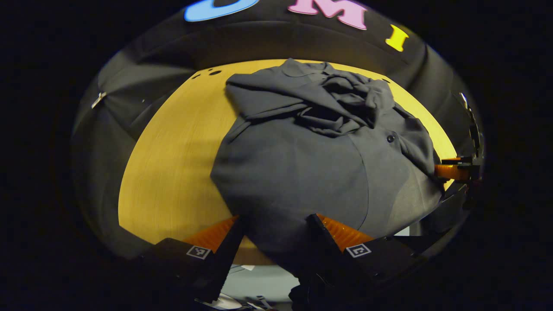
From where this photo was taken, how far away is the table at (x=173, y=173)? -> 17.5 cm
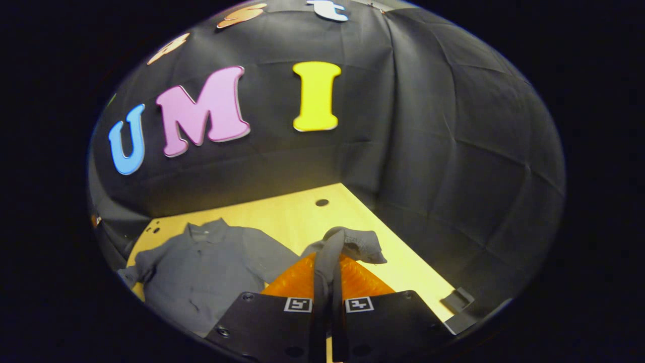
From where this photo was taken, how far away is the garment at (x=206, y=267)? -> 28.4 cm
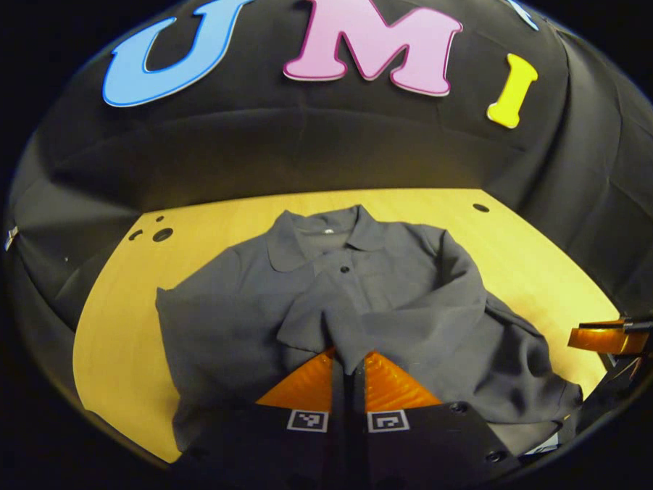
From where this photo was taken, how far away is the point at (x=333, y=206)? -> 53.1 cm
